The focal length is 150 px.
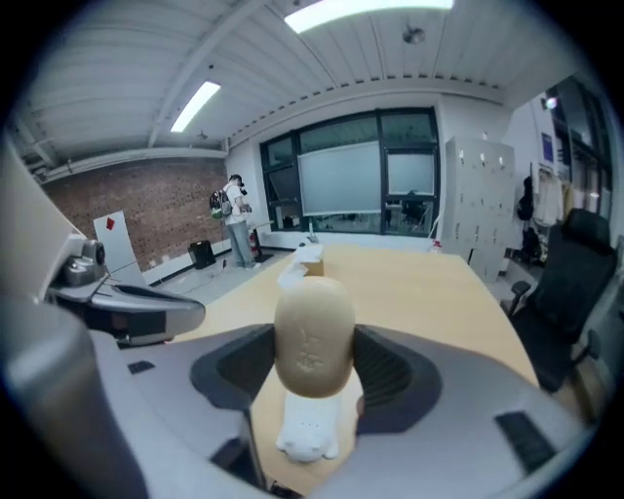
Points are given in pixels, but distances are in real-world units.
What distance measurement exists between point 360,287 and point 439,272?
1.273ft

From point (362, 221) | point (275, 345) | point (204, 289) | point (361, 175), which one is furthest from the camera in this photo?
point (362, 221)

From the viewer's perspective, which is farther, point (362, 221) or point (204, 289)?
point (362, 221)

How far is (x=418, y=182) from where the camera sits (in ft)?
6.384

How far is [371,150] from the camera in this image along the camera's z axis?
2.070m

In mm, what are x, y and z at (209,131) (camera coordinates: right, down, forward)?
(-2123, -2457, 2073)

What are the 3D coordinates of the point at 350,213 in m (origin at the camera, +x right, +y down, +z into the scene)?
(0.680, -0.735, 2.687)

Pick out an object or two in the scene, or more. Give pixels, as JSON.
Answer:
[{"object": "white soap dish", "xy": [309, 430]}]

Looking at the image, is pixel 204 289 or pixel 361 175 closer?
pixel 204 289

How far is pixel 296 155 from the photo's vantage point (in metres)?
2.630

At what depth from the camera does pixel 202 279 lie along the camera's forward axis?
7.474 ft

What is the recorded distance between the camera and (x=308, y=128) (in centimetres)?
235.4

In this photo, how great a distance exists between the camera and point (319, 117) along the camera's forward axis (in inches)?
81.55

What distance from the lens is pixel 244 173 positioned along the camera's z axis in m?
2.971

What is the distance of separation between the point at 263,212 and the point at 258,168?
103.0 centimetres

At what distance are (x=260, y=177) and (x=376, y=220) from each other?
2.642m

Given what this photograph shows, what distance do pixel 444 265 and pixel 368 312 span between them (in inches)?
20.42

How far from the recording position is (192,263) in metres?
2.748
